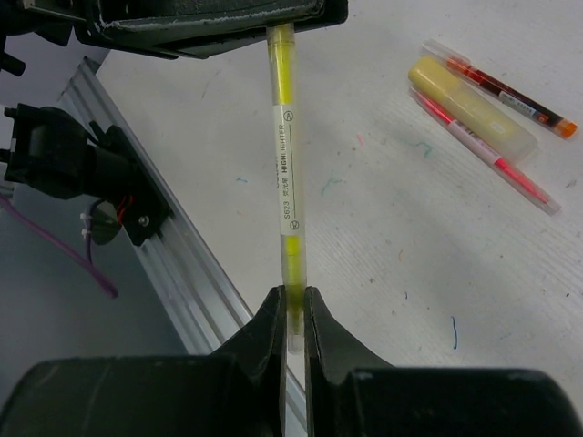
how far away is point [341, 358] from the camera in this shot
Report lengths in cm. 7.7 cm
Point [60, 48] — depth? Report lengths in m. 0.602 m
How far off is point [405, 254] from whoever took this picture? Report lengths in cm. 29.9 cm
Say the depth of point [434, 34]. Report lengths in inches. 12.5 in
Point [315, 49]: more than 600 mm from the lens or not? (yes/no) No
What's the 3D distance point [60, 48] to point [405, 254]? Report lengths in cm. 66.5 cm
